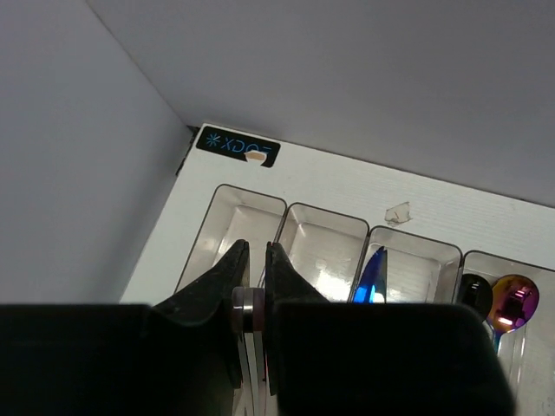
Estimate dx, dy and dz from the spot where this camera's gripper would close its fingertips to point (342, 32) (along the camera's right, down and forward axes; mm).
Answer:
(54, -140, 83)

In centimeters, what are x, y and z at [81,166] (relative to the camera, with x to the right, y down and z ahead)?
(-19.2, -4.5, 34.2)

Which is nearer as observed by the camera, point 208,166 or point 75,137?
point 75,137

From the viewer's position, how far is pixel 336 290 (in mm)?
350

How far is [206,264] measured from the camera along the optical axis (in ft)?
1.24

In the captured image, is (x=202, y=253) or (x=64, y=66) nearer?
(x=64, y=66)

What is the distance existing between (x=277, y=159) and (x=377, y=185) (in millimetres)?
121

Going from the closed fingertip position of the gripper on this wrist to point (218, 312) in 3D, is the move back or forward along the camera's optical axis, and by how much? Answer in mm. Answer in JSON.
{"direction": "back", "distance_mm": 77}

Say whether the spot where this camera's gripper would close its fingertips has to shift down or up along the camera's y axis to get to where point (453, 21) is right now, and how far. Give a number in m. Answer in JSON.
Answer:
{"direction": "up", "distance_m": 0.127}

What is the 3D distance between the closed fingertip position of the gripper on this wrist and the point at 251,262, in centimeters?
23.3

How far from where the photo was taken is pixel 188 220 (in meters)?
0.41

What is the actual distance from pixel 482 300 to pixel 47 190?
41.1 centimetres

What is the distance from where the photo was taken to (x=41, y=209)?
315mm

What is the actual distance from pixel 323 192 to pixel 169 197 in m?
0.19

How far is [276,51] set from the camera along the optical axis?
274 millimetres

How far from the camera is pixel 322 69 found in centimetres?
27.4

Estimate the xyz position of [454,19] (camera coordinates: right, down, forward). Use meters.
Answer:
(0.106, -0.110, 0.194)

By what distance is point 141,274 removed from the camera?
0.40 m

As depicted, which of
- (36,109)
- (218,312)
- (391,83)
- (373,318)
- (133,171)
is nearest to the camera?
(373,318)

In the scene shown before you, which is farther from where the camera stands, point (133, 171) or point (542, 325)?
point (133, 171)

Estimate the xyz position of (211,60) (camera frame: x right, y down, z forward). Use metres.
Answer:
(-0.056, -0.141, 0.316)

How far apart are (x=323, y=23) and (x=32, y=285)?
0.35m

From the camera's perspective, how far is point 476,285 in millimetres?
303

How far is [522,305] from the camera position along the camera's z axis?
290 millimetres

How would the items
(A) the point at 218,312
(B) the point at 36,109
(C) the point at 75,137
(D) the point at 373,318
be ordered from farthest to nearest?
1. (C) the point at 75,137
2. (B) the point at 36,109
3. (A) the point at 218,312
4. (D) the point at 373,318

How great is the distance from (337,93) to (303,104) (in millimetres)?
43

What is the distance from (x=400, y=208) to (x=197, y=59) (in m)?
0.26
